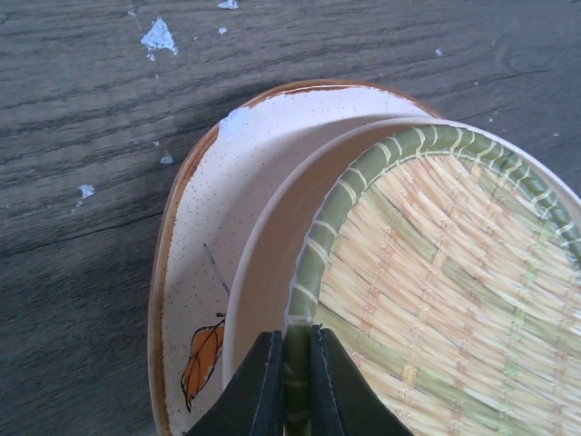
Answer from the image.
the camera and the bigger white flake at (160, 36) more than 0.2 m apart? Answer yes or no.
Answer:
no
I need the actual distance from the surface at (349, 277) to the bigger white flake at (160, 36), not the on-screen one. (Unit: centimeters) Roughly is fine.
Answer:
Roughly 14 cm.
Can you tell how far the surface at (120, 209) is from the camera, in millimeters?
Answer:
The surface at (120, 209) sits about 140 mm away.
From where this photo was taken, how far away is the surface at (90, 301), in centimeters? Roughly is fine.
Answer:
About 13 cm.
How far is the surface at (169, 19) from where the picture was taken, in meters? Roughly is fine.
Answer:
0.16 m.
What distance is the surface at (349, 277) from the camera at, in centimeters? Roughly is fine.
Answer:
Around 14 cm.
